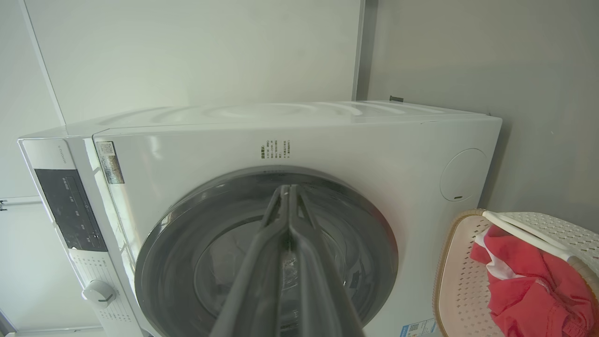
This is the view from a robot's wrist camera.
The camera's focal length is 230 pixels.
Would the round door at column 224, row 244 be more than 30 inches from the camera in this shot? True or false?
False

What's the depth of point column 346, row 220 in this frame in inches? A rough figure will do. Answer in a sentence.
Measured from the camera, point column 346, row 220 is 17 inches away.

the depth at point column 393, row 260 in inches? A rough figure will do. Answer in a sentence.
The range from the camera to point column 393, row 260 is 19 inches.

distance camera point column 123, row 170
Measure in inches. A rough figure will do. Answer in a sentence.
The depth of point column 123, row 170 is 14 inches.

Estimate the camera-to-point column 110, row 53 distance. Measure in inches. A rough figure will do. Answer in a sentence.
Point column 110, row 53 sits 32 inches from the camera.

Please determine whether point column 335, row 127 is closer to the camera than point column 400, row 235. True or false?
True

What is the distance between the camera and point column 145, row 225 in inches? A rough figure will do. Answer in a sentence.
The depth of point column 145, row 225 is 16 inches.

